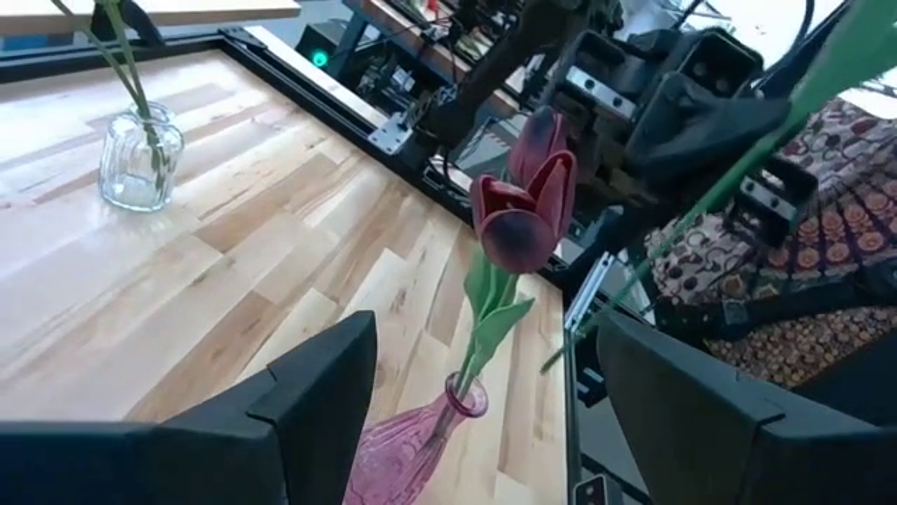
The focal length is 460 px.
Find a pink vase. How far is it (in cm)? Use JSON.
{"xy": [402, 442], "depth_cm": 33.9}
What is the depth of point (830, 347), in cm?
262.8
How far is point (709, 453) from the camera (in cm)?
6.8
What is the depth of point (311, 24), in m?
2.21
